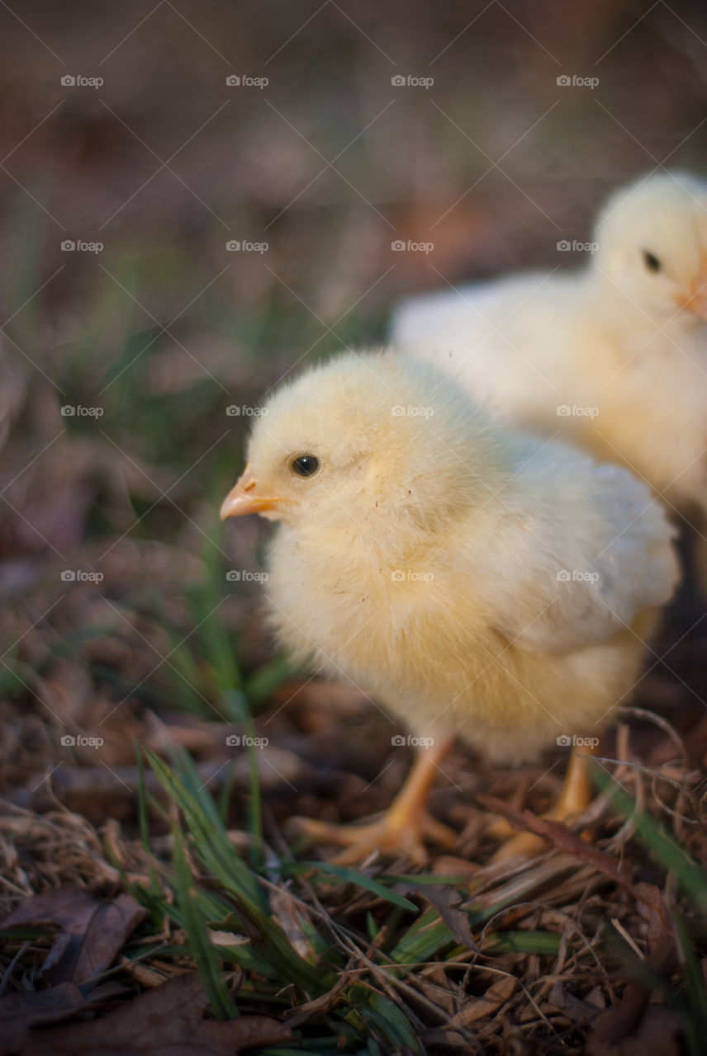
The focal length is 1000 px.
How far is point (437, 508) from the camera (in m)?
0.177
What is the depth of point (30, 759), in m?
0.227
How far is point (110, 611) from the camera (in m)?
0.255
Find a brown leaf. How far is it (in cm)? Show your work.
Pixel: (559, 837)
Opposite edges: (479, 795), (632, 887)
Apparent size = √((632 − 479)² + (887 − 795)²) = 179 px
Actual size ≈ 3.3 cm
Distance from the camera = focal length × actual size ÷ apparent size = 1000 × 3.3 ÷ 179 = 18.4 cm
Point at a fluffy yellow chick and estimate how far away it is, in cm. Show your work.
Pixel: (449, 568)
Opposite edges: (288, 385), (597, 728)
Apparent size = √((597 − 288)² + (728 − 385)²) = 462 px
Actual size ≈ 8.4 cm
Distance from the camera = focal length × actual size ÷ apparent size = 1000 × 8.4 ÷ 462 = 18.2 cm
